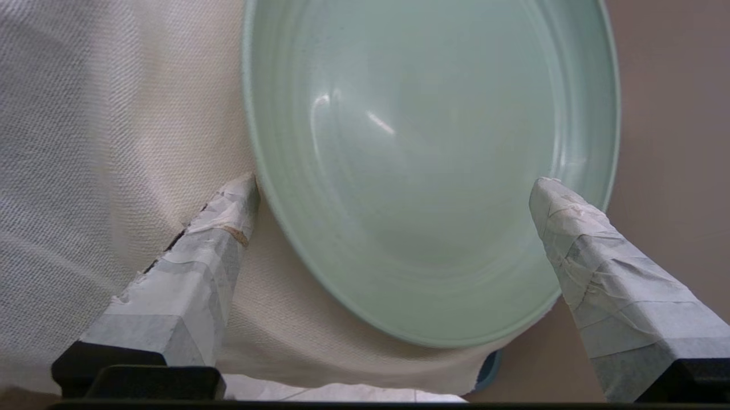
<question>If I drew a straight line from the point at 645,19 to the point at 689,202, how long would it be, in millimetres? Leave out the unit.</question>
<answer>130</answer>
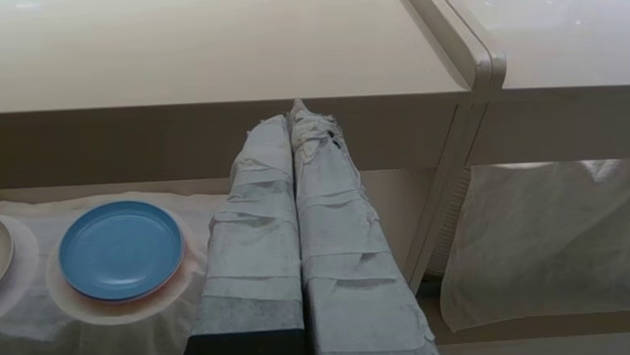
<question>If I drew a straight line from the point at 585,104 to the point at 599,117, how long would it be, in millimetres? Leave out the unit.</question>
<answer>28</answer>
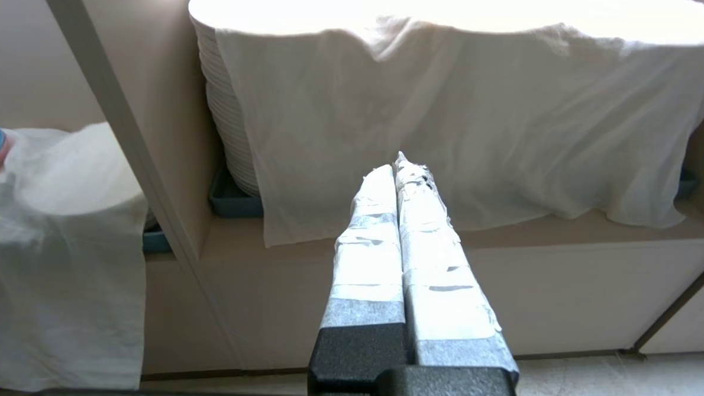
<question>If I drew a straight line from the point at 533,330 to the point at 90,112, how long would it be, in millimetres? Leave out the unit.</question>
<answer>976</answer>
